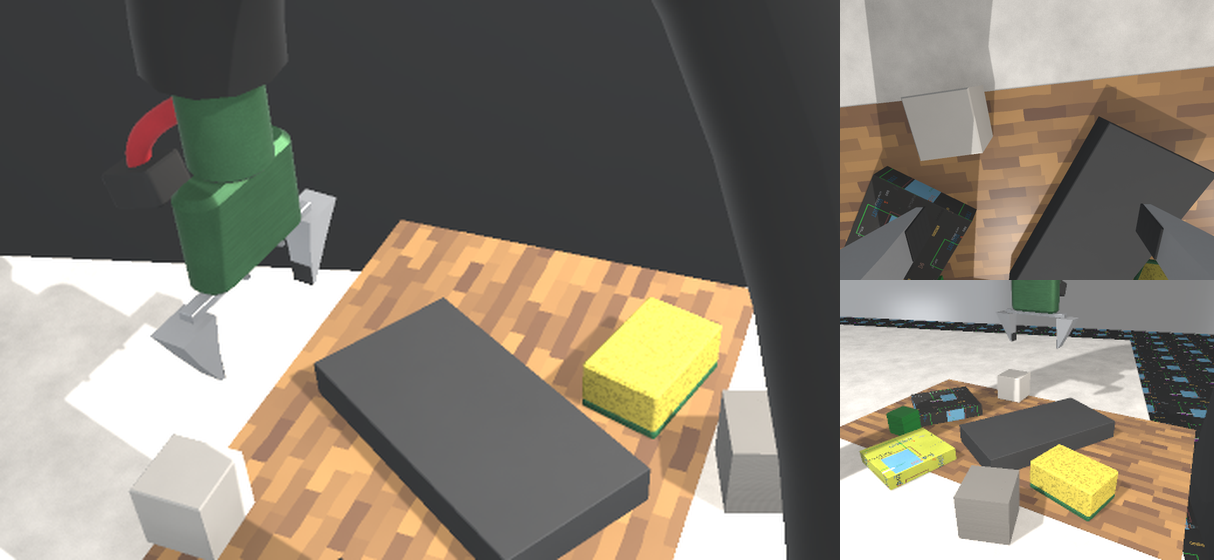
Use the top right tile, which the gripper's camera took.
**What's the 3D distance the block seen at 948,122 to point 1070,37 in metres?**
0.128 m

**Depth check: is the box seen at 1107,207 in front of the block seen at 948,122 from the camera's point of view?**
No

**Point 1187,86 closer than 0.092 m to the lens?**
No

**From the box seen at 1107,207, how far is point 1088,155 in metres?**
0.057 m

**What is the distance between point 880,78 and point 1187,86, measured point to point in metres?**
0.290 m

**How far does point 1133,1 sit from point 1009,79 in metres?**
0.125 m

